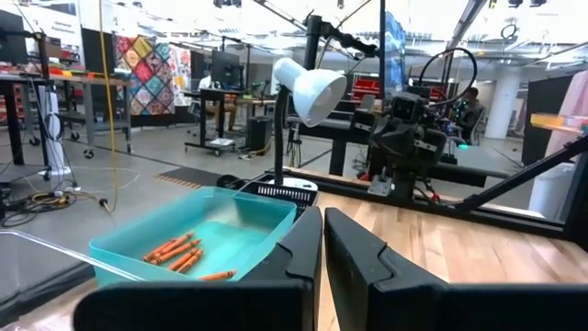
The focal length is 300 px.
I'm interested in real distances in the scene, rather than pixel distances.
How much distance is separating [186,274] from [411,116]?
480 mm

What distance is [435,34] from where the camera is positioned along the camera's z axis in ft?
16.013

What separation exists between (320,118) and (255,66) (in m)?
5.464

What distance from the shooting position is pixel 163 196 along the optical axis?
2841 mm

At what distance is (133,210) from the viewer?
250.6 centimetres

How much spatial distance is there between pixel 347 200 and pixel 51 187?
10.269 ft

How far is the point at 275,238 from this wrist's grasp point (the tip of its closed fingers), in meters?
0.326

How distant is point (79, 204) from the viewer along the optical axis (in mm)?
2505

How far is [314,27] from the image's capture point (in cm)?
112.9

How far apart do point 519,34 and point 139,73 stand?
6.459 m

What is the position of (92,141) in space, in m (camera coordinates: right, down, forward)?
(-2.655, -0.353, 3.832)

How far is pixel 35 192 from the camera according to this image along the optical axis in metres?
2.596

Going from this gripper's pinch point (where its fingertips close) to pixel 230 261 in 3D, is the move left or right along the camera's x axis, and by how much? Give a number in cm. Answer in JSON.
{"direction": "left", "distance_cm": 11.0}

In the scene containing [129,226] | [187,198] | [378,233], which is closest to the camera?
[129,226]

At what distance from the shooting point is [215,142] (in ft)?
15.033

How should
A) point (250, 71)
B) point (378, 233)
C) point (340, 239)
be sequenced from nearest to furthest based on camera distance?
1. point (340, 239)
2. point (378, 233)
3. point (250, 71)

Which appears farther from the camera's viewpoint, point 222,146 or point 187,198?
point 222,146

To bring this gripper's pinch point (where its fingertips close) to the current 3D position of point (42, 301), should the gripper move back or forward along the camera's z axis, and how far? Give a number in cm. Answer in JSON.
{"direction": "forward", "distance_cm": 22.3}

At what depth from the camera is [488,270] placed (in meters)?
0.485

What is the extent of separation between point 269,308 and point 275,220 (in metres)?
0.506

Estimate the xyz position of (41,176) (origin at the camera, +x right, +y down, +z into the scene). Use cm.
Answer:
(-251.4, 8.5, 290.3)

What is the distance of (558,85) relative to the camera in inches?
160.34

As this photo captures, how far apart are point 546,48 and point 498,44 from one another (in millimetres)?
677

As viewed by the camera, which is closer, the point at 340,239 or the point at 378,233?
the point at 340,239

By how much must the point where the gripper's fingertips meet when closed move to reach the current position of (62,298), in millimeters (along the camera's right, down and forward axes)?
(-283, 132, 232)

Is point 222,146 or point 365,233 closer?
point 365,233

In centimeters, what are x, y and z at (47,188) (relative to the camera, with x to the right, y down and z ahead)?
(-229.5, 18.1, 270.9)
